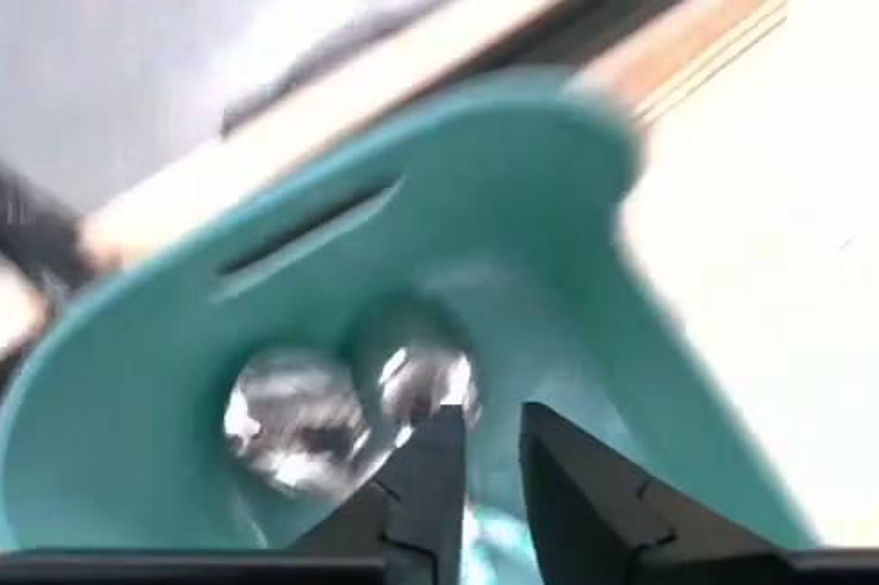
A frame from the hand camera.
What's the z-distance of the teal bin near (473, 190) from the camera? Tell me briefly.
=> Roughly 0.143 m.
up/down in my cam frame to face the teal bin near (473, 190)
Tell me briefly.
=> Should be up.
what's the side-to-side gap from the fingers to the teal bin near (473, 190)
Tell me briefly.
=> Should be 0.003 m left.
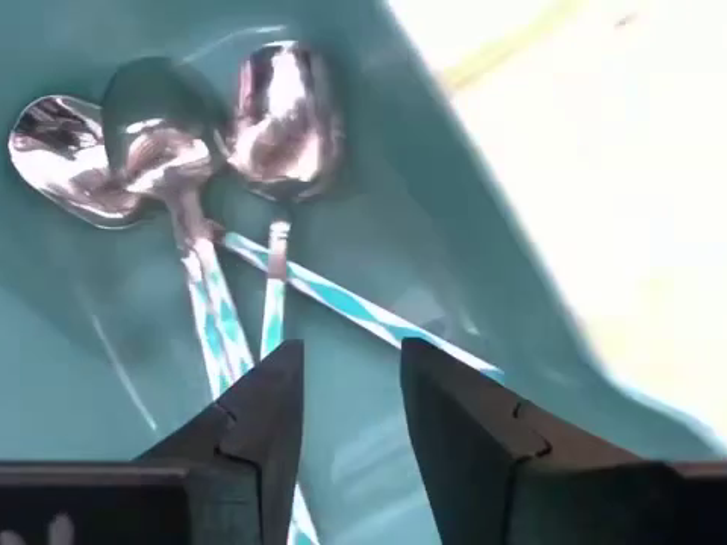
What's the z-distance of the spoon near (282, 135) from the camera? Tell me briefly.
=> Roughly 0.149 m.
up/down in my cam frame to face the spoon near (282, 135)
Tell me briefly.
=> Should be up.
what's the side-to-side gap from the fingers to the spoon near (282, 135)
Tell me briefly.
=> Should be 0.020 m left.
